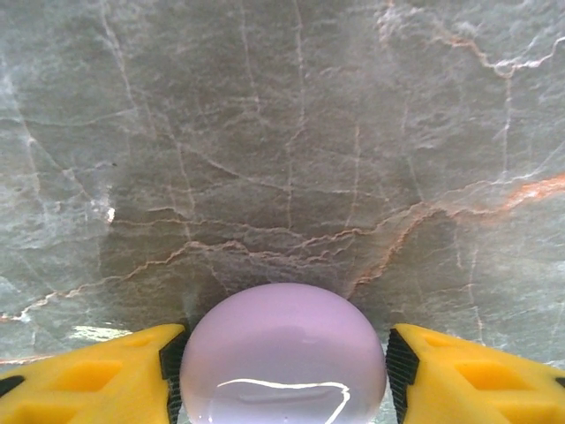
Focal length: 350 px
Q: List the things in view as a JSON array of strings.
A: ["glossy rounded lilac object", "two yellow gripper fingers with dark ribbed pads", "grey-green veined stone-look surface"]
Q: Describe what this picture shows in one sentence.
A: A glossy, rounded lilac object sits between two yellow gripper fingers with dark ribbed pads, over a grey-green stone-look surface with white and rust-coloured veins.
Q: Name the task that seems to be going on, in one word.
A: Grasping
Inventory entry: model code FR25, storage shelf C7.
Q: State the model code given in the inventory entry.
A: The model code is FR25.
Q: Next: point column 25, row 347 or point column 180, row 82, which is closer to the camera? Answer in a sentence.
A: Point column 180, row 82 is in front.
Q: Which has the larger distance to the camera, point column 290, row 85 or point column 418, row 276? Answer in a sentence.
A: Point column 418, row 276 is further away.
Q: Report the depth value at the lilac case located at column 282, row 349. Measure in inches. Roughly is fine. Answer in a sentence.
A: It's about 3 inches away.
